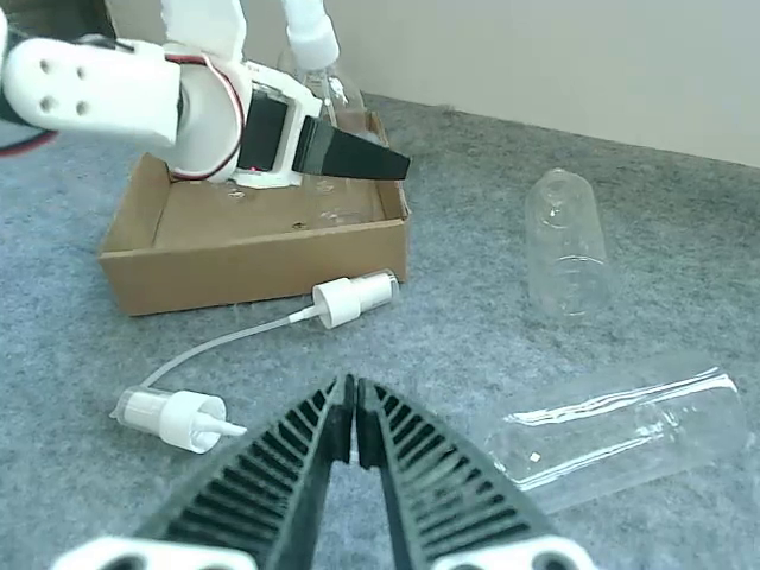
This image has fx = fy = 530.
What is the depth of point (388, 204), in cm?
32.7
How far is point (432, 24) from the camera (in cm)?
43.6
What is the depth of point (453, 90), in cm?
46.0
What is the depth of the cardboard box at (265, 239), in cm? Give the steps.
True size ≈ 15.3 cm
Edge pixels: (107, 234), (407, 245)
Apparent size = √((407 - 107)² + (245 - 234)²) = 300 px
Distance from the camera = focal length · true size / apparent size = 530 · 15.3 / 300 = 27.0 cm
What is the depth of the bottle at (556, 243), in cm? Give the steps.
True size ≈ 4.3 cm
Edge pixels: (526, 245), (603, 241)
Apparent size = √((603 - 526)² + (245 - 241)²) = 77 px
Distance from the camera = focal length · true size / apparent size = 530 · 4.3 / 77 = 29.6 cm
